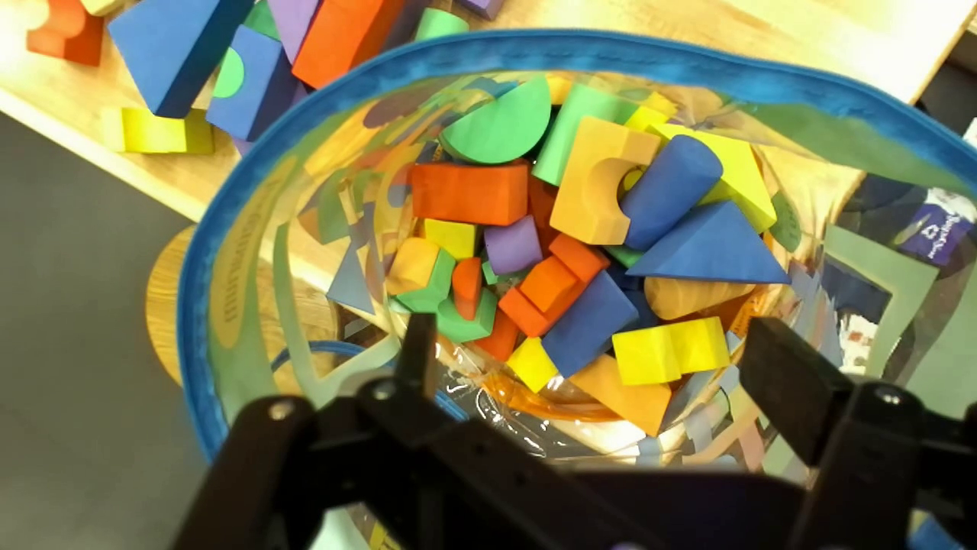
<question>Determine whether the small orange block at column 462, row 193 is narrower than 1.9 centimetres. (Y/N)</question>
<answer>N</answer>
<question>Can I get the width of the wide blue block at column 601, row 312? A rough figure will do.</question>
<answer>4 centimetres</answer>
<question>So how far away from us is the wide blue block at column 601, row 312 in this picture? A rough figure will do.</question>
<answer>40 centimetres</answer>
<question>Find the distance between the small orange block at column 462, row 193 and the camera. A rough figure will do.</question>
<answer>38 centimetres</answer>
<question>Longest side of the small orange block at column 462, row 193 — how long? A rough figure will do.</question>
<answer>8 centimetres</answer>
